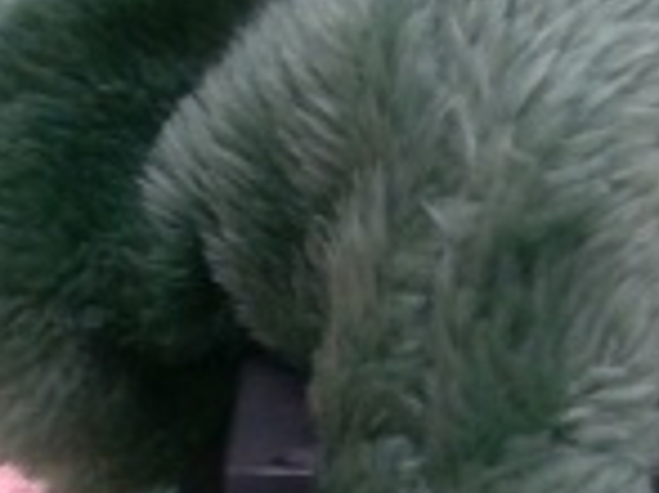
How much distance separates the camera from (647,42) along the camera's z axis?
0.070 metres

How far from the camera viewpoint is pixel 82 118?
8.5cm

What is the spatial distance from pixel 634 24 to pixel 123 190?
0.044 meters

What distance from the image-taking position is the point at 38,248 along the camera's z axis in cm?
8.5

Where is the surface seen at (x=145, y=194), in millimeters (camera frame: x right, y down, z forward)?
(-16, -4, 86)

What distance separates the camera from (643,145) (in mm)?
69

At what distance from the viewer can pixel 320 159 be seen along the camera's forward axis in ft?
0.255

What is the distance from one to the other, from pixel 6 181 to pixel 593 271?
0.049 meters

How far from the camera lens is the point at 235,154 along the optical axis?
8.2 cm

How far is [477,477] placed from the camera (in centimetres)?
6.8

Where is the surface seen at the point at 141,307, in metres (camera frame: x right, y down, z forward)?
(-0.017, 0.006, 0.088)

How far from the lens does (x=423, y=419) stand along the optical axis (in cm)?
7.0

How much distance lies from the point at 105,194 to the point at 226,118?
0.044ft

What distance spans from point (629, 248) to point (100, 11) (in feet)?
0.154

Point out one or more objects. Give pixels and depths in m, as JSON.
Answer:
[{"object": "plush toy", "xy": [472, 257], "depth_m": 0.069}]
